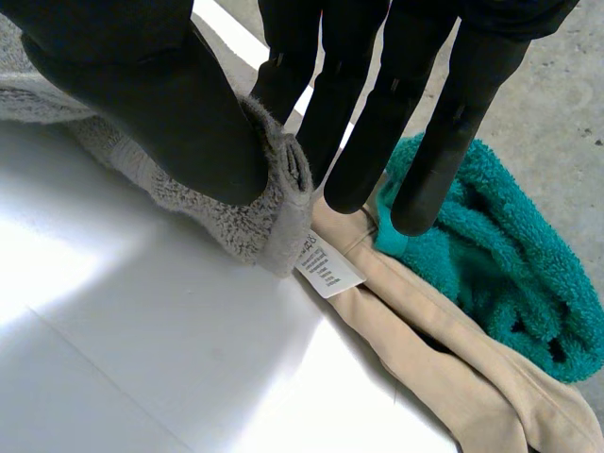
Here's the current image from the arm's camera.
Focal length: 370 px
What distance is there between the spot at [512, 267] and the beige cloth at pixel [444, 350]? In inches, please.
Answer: 2.4
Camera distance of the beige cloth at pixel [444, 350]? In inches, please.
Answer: 8.2
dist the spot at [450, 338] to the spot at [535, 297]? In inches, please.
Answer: 2.2
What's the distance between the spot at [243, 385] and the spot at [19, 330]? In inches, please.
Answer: 3.8
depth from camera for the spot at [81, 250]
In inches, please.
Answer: 6.6
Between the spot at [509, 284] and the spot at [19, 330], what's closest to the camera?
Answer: spot at [19, 330]
